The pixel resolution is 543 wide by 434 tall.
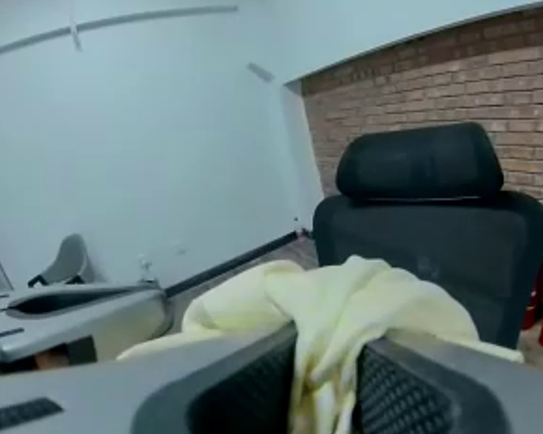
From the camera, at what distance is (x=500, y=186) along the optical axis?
0.399 meters

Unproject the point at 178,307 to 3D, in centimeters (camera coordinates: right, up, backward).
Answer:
(-70.3, -67.8, -210.9)

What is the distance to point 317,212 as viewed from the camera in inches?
27.33

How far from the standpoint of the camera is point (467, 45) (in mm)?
876

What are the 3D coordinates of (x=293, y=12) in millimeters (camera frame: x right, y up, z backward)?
(93, 1354, -1600)

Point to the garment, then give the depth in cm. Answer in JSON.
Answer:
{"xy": [306, 305], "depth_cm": 10.7}

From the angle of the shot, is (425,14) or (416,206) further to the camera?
(425,14)

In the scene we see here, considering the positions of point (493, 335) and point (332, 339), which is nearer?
point (332, 339)

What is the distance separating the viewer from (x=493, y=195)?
42.2 centimetres

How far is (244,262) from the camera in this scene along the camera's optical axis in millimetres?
2442

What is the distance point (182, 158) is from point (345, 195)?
1664 mm

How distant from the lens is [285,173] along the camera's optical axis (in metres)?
2.389

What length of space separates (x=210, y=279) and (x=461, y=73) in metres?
2.234

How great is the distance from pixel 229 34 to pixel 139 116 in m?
0.891

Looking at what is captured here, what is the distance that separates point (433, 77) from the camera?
1089 mm

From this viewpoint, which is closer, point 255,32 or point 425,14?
point 425,14

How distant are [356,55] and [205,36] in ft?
3.863

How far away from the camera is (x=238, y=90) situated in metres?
2.054
